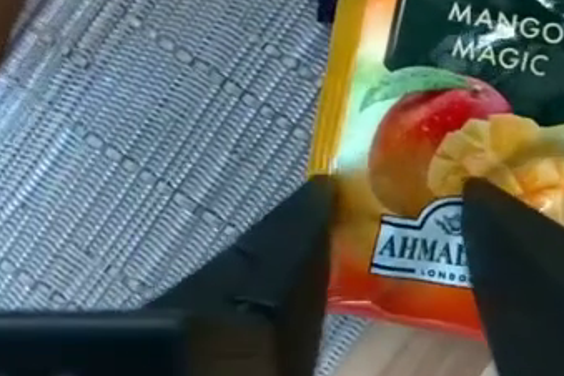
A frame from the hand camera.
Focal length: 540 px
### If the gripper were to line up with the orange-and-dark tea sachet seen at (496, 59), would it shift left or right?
right

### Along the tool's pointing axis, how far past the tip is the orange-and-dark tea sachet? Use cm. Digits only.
0.5

